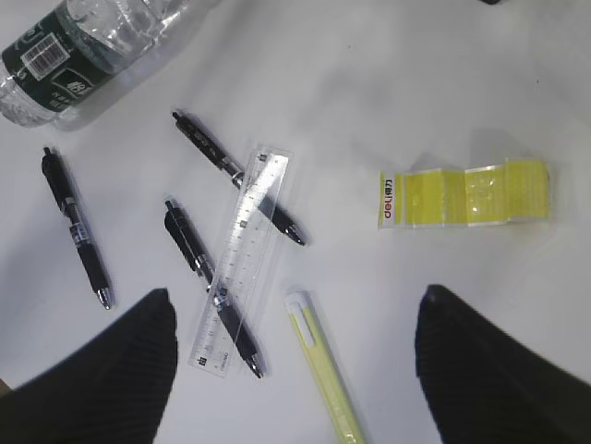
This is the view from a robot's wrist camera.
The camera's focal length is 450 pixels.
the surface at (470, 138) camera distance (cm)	30.7
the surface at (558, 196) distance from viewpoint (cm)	28.9
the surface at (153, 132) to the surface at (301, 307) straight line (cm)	18.6
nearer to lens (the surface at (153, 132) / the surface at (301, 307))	surface at (301, 307)
